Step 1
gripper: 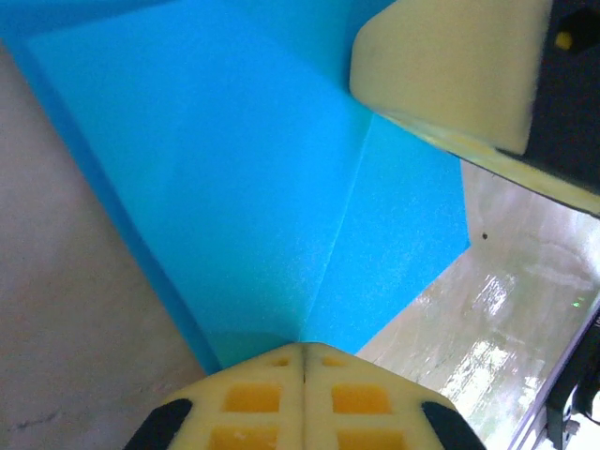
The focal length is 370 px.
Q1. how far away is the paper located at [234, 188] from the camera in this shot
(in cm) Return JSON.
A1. {"answer_cm": 7.2}

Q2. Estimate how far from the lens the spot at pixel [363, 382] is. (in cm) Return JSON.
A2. {"answer_cm": 7.1}

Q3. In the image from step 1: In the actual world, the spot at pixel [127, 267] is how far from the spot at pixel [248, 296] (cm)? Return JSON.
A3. {"answer_cm": 2.6}

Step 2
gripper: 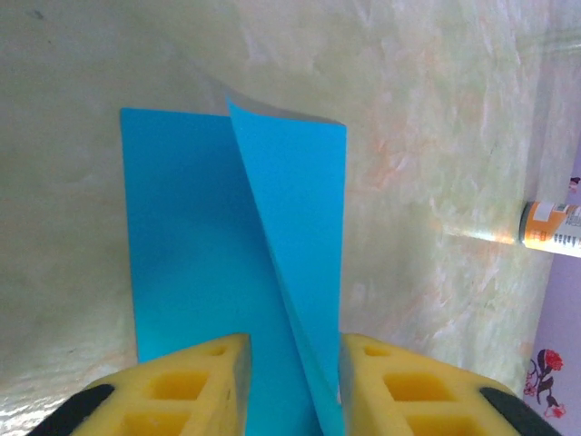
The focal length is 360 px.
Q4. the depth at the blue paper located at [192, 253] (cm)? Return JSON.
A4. {"answer_cm": 11.6}

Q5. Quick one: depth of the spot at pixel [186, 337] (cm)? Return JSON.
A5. {"answer_cm": 12.0}

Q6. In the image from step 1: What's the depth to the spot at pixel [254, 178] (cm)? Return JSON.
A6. {"answer_cm": 7.4}

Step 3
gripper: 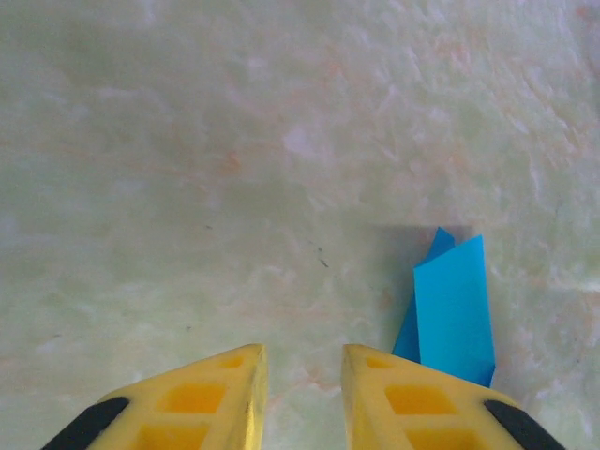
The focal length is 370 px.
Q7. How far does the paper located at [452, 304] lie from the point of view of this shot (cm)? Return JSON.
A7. {"answer_cm": 24.4}

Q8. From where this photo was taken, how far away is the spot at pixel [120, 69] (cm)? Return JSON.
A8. {"answer_cm": 16.6}

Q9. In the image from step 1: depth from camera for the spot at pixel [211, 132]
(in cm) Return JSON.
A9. {"answer_cm": 6.6}

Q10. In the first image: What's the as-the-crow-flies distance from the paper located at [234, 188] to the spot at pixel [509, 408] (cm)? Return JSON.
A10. {"answer_cm": 22.4}

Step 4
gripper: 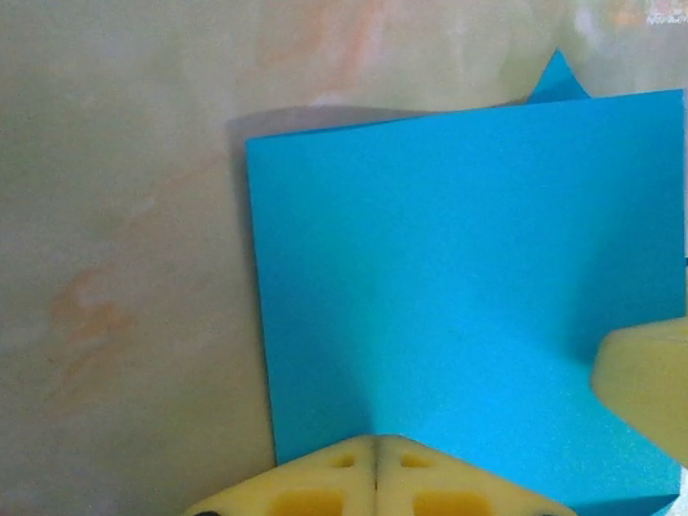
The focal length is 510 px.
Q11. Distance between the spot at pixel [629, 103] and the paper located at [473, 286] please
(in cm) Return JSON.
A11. {"answer_cm": 4.4}

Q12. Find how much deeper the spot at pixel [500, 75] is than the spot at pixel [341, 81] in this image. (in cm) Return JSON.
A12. {"answer_cm": 2.1}

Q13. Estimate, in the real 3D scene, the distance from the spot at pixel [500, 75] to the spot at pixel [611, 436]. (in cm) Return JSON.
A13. {"answer_cm": 7.9}

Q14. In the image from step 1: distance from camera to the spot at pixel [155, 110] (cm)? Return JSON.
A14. {"answer_cm": 6.0}

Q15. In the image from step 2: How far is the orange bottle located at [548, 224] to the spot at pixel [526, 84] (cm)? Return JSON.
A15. {"answer_cm": 14.6}

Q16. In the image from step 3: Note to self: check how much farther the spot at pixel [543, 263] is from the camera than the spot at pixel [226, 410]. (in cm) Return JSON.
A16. {"answer_cm": 24.7}

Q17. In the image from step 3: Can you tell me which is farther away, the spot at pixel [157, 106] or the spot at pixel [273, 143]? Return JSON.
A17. {"answer": "spot at pixel [273, 143]"}

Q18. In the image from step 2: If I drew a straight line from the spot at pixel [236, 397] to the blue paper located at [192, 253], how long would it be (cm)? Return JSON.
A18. {"answer_cm": 5.3}

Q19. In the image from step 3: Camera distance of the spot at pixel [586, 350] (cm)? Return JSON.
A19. {"answer_cm": 32.8}

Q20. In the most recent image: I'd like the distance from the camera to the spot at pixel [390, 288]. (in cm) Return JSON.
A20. {"answer_cm": 8.0}

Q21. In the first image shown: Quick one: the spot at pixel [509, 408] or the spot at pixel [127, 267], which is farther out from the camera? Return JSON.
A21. {"answer": "spot at pixel [509, 408]"}

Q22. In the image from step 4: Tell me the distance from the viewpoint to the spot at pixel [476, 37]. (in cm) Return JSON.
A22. {"answer_cm": 8.5}

